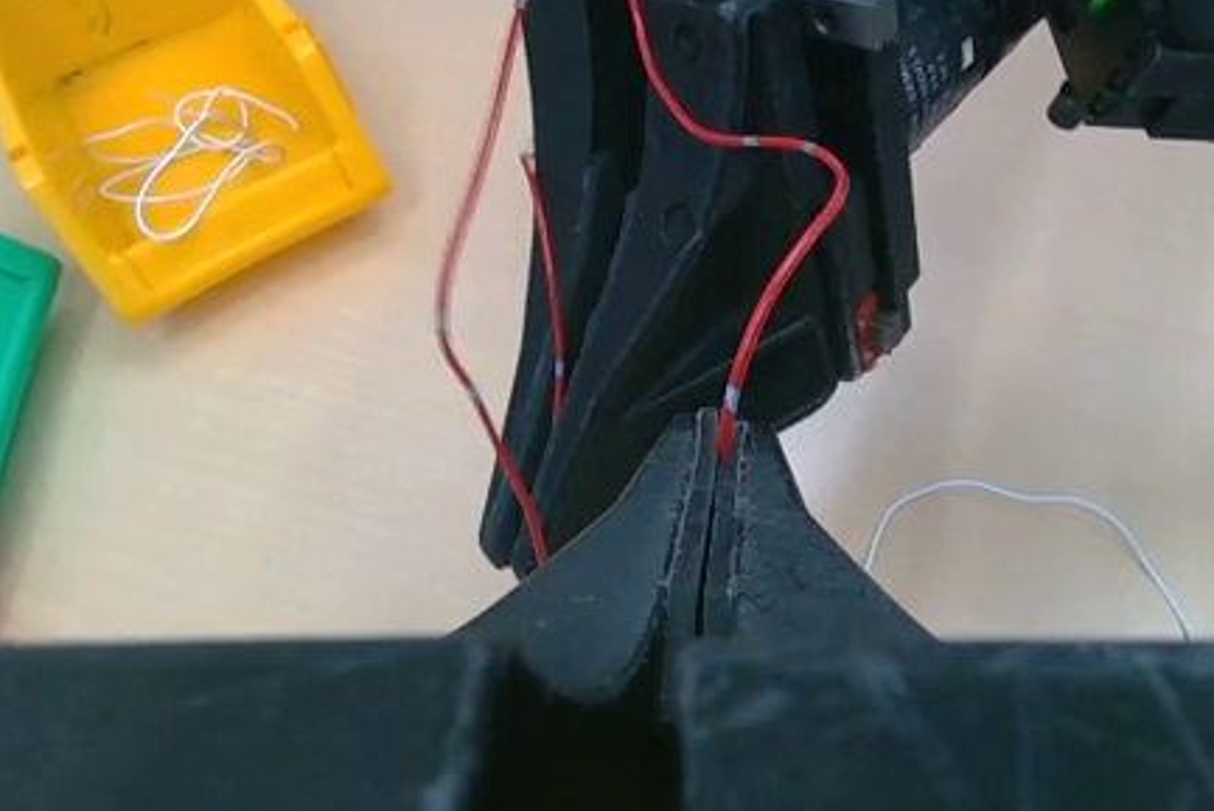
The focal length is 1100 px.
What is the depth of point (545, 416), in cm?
21.8
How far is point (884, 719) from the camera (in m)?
0.032
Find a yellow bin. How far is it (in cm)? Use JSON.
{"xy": [107, 23], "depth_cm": 51.6}
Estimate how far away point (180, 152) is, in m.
0.502
